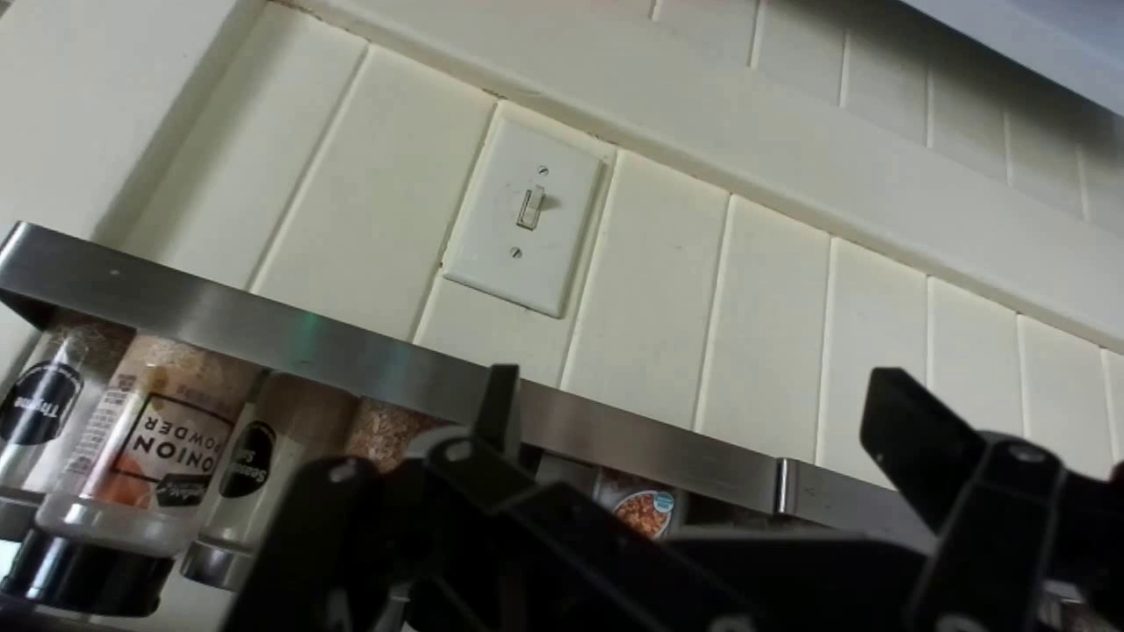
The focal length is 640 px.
[request] What's nearer the camera in this picture, the jar at (123, 501) or the light switch?
[reply] The jar.
[request] What's the light switch's width?
[reply] Roughly 7.0 centimetres.
[request] In the actual world, the jar at (123, 501) is how far from the light switch at (516, 235)?
[reply] Roughly 22.5 centimetres.
